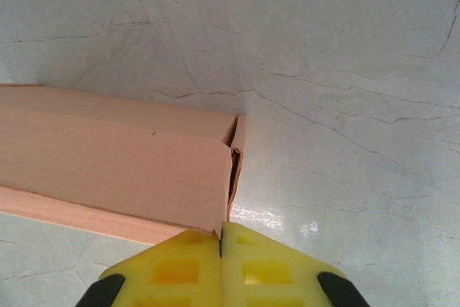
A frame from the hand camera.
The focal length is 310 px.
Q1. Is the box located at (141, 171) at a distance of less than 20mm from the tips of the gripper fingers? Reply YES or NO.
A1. NO

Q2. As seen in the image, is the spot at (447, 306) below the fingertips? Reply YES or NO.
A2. YES

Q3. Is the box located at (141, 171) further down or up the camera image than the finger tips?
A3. up

